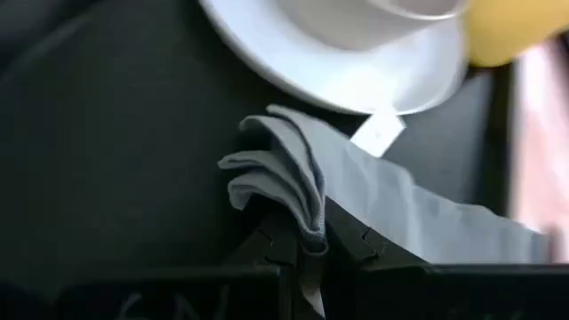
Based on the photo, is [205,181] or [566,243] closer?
[205,181]

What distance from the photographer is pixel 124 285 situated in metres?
0.033

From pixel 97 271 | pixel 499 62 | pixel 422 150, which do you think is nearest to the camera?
pixel 97 271

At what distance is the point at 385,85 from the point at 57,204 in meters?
0.235

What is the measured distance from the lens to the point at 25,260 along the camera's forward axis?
0.129 metres

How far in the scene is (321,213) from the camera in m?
0.087

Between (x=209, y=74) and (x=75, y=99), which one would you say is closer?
(x=75, y=99)

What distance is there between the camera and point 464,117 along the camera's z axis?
0.274 m

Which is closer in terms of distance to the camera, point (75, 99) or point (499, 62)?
point (75, 99)

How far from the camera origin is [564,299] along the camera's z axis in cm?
3.5

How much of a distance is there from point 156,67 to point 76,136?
0.062 meters

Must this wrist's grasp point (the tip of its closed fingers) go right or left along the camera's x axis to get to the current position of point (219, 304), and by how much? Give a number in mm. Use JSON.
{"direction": "left", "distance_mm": 18}

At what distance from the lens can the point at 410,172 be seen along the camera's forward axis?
22.7cm

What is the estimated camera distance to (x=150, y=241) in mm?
149

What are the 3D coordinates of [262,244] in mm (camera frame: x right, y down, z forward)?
(-5, 20, 67)

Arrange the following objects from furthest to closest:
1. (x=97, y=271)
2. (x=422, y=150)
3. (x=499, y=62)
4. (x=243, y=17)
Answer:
(x=499, y=62) → (x=422, y=150) → (x=243, y=17) → (x=97, y=271)

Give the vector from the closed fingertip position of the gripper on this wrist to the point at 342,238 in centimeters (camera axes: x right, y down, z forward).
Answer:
(0.4, 0.1, -3.8)

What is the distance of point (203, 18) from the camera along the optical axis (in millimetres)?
206

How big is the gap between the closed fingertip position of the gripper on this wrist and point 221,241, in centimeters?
7.3

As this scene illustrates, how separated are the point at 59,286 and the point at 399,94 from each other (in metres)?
0.250

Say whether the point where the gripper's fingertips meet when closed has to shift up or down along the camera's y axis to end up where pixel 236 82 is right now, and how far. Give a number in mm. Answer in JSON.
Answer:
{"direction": "up", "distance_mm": 71}

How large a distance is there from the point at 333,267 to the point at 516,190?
0.287 m

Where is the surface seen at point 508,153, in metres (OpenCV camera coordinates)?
(0.211, -0.005, 0.266)

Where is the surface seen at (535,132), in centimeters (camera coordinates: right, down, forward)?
(28.1, -2.9, 31.7)

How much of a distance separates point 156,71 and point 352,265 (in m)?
0.170

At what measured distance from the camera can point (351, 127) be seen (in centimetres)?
21.9
